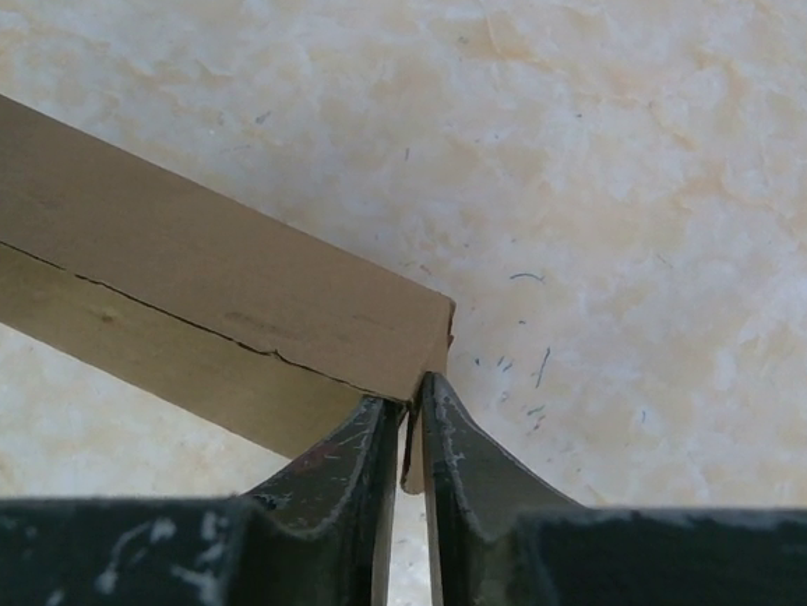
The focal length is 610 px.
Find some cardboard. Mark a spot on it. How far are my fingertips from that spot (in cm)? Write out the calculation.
Where the fingertips would meet: at (410, 385), depth ≈ 14.9 cm
Cardboard: at (222, 310), depth ≈ 14.7 cm
Ahead = object depth − fingertip depth = 14.7 − 14.9 = -0.2 cm
Right of the fingertips ≈ -4.6 cm
Down from the fingertips ≈ -1.8 cm
Total distance = √(ahead² + right² + down²) = √((-0.2)² + (-4.6)² + (-1.8)²) = 4.9 cm
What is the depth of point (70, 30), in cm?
37.1
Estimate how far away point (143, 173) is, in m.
0.168
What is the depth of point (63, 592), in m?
0.030
